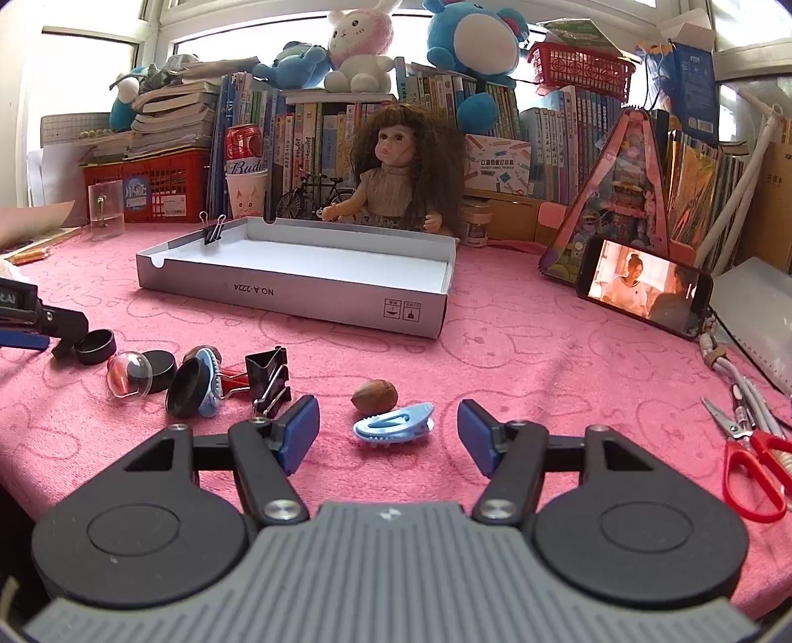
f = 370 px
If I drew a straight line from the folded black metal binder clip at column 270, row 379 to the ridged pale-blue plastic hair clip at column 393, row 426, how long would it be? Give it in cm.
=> 6.4 centimetres
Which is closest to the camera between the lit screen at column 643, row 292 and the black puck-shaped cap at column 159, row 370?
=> The black puck-shaped cap
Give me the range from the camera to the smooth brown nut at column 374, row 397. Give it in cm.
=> 18.4 centimetres
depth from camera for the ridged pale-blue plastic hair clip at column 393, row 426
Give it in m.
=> 0.164 metres
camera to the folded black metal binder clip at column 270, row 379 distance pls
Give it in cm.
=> 17.2 centimetres
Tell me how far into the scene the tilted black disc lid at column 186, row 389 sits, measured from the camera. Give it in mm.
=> 169 millimetres
